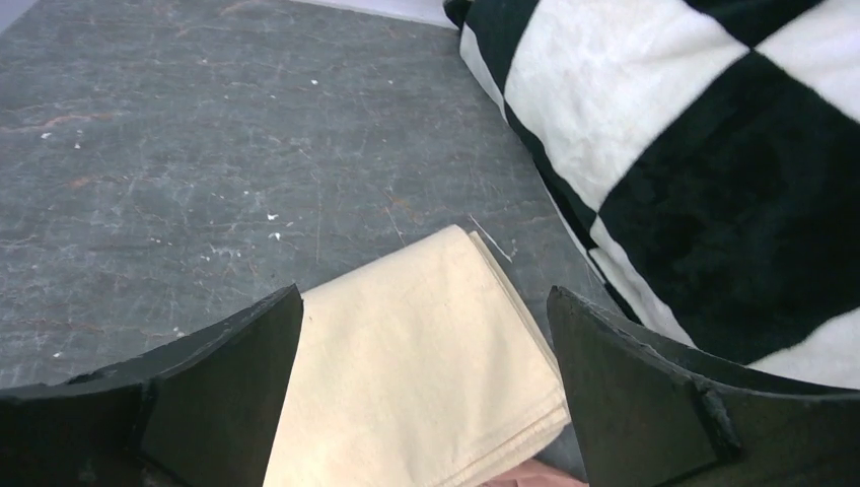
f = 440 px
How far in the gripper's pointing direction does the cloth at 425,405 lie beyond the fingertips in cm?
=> 3.2 cm
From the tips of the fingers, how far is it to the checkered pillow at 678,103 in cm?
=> 23.7 cm
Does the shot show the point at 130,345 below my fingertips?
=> yes
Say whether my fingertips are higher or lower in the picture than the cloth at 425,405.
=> higher
